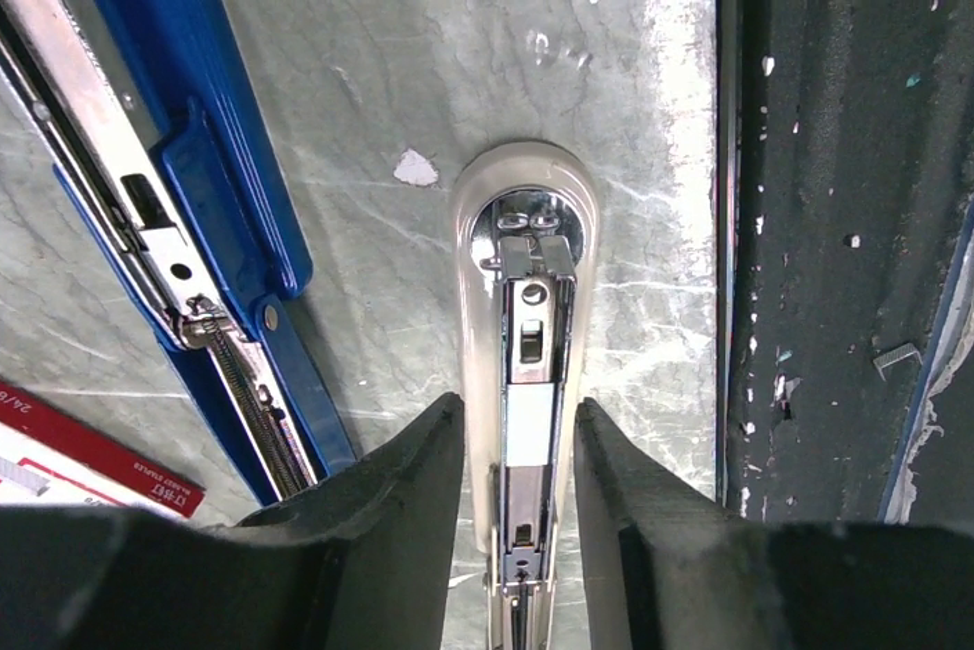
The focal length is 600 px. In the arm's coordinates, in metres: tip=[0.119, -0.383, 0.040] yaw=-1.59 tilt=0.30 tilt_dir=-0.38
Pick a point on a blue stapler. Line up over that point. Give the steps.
Blue stapler: at (120, 68)
Where the gripper would land: (519, 405)
Offset right in the image ≈ -0.067 m
Offset up in the image ≈ 0.080 m
Image right, in the arm's axes = (cos(yaw), sin(yaw)) = (cos(-1.59), sin(-1.59)) = (-0.019, -1.000)
Image up, in the arm's axes = (-sin(yaw), cos(yaw)) = (1.000, -0.019)
Move = offset right * image right + offset up * image up = -0.067 * (-0.019, -1.000) + 0.080 * (1.000, -0.019) = (0.081, 0.065) m
New position = tip + move = (0.119, -0.383) + (0.081, 0.065) = (0.200, -0.318) m
Length of the move = sqrt(0.081^2 + 0.065^2) = 0.104 m
Lined up before the move (within 0.02 m)? 0.104 >= 0.02, so no
